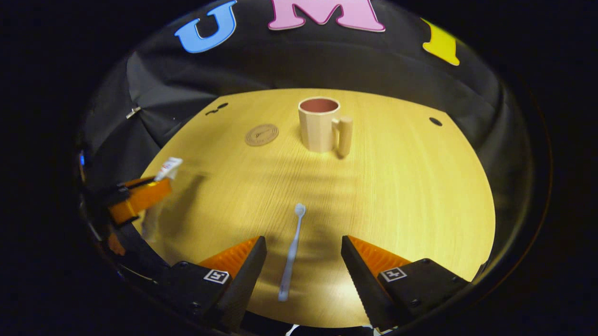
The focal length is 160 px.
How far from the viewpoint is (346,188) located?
0.874 ft

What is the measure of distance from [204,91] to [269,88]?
0.397m

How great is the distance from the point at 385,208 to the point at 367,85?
21.78 inches

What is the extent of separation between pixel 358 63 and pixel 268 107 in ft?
1.296

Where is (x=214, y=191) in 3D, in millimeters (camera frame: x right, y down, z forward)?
(-185, 58, 295)

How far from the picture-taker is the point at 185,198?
0.956ft

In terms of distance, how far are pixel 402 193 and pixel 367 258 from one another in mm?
211

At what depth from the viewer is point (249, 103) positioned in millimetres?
568

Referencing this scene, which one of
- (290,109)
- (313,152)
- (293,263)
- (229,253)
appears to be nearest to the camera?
(229,253)

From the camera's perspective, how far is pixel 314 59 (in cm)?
44.3

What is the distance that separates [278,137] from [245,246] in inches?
12.57

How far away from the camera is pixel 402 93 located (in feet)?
1.528

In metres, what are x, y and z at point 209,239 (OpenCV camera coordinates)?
(-0.171, 0.153, 0.222)

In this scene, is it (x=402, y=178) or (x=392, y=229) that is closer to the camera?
(x=392, y=229)

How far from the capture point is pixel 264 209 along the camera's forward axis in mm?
257

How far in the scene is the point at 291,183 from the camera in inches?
11.32

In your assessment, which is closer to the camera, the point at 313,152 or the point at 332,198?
the point at 332,198

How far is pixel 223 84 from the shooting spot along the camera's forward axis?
59.6 cm

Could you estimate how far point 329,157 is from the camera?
319mm

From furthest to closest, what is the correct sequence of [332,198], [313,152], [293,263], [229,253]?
[313,152] > [332,198] > [293,263] > [229,253]

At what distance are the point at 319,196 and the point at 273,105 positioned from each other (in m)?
0.425

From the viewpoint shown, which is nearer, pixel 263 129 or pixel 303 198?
pixel 303 198

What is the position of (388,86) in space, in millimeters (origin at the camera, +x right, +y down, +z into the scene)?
(362, -383, 463)
